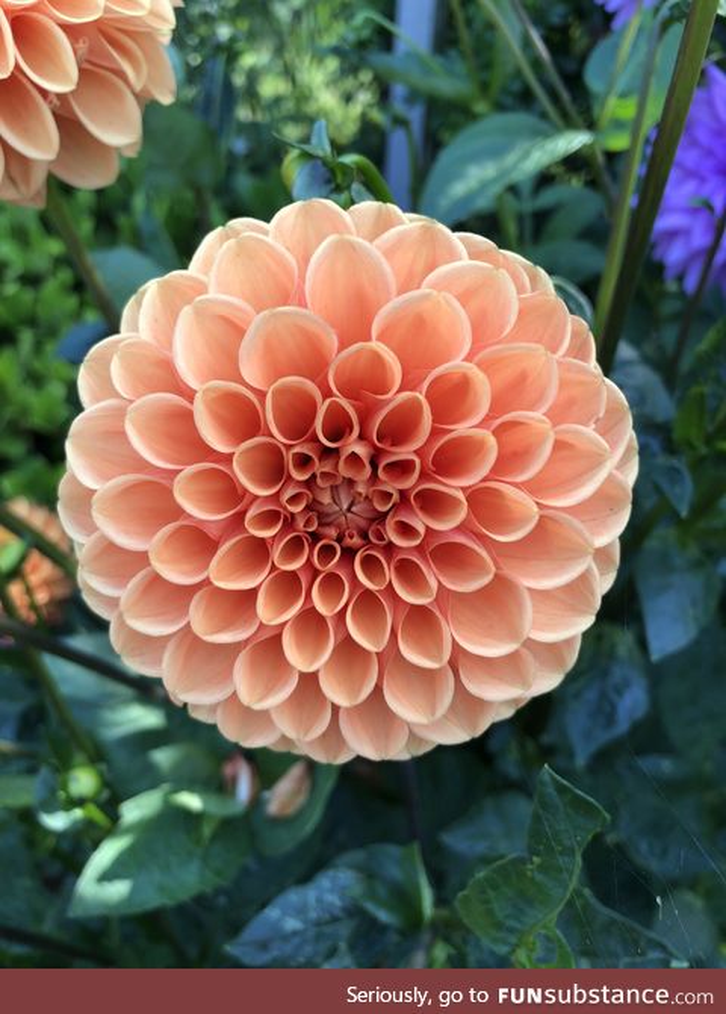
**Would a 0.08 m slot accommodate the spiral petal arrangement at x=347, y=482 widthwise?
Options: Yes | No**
No

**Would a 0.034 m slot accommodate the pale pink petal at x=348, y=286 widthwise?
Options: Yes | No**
Yes

